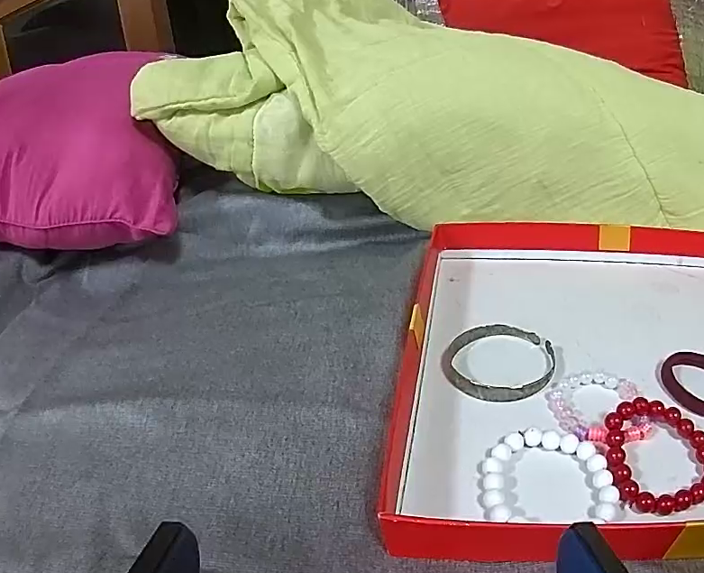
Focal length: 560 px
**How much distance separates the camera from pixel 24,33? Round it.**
0.83 metres

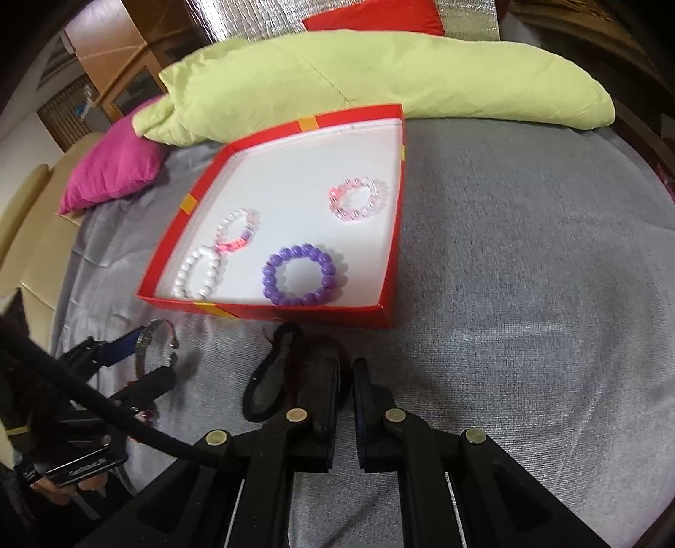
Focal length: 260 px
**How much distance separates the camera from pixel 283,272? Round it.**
0.19 metres

